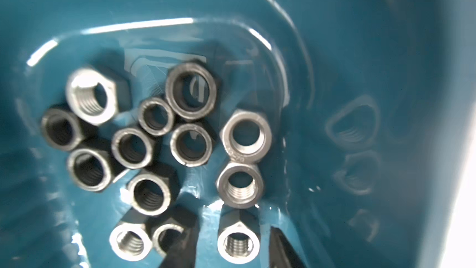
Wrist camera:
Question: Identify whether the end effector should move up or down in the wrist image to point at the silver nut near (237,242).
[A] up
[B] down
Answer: B

